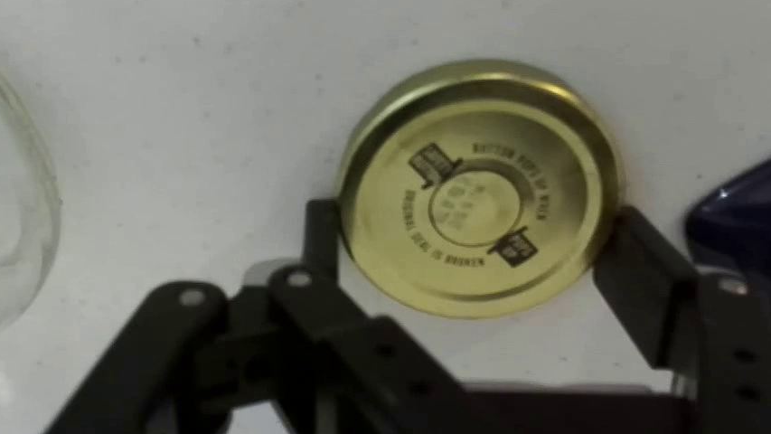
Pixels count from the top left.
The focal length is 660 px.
- How wide is the lid near (477, 196) where the fingers would close on it?
- 64mm
